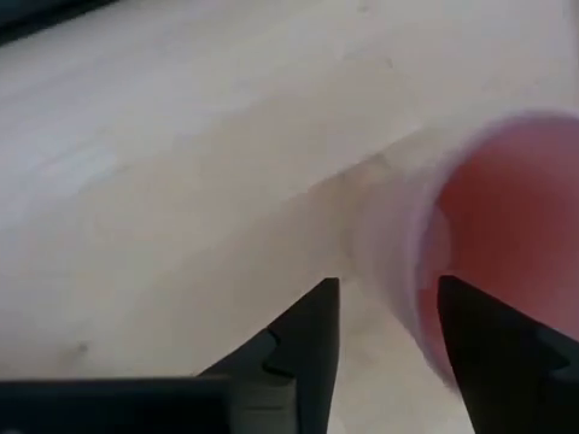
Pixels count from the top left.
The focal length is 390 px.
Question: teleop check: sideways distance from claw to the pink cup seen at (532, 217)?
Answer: I'd say 2.3 in right.

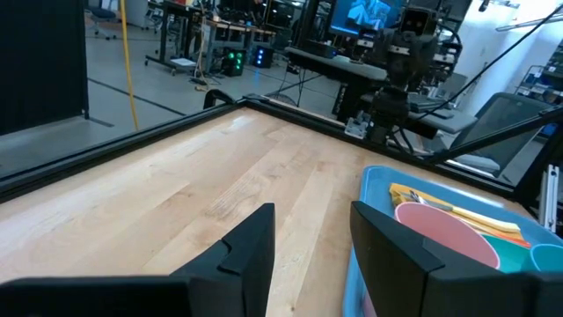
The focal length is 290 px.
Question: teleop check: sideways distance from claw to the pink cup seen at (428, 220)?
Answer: I'd say 5.1 in right.

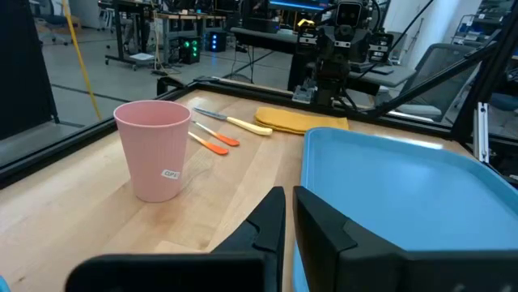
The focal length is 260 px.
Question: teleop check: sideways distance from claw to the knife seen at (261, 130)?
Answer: I'd say 0.4 in left.

